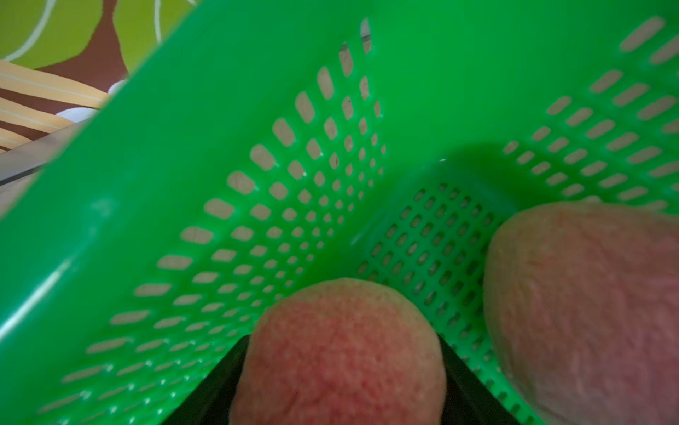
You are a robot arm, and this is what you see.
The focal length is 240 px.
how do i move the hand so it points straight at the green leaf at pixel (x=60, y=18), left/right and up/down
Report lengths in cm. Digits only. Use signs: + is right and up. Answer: [-15.6, +11.8]
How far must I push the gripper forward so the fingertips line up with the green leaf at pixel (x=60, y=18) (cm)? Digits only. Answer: 9.9
